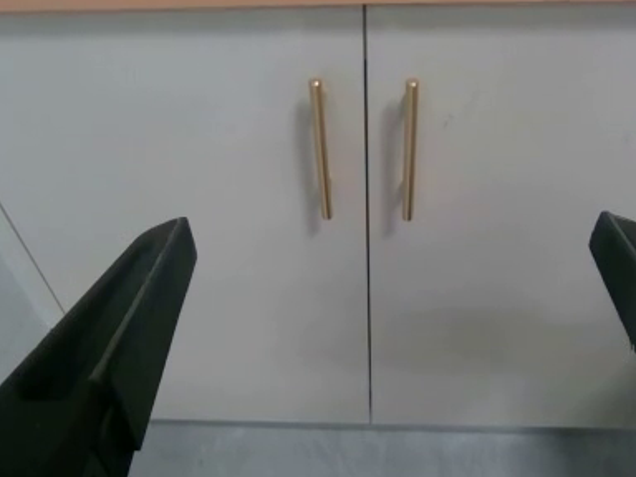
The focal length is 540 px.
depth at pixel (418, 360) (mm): 702
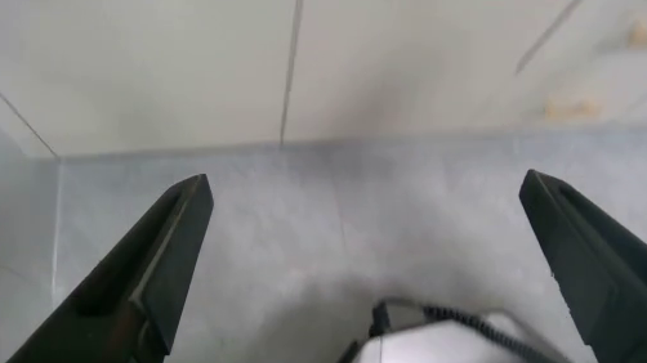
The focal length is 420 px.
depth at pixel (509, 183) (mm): 998
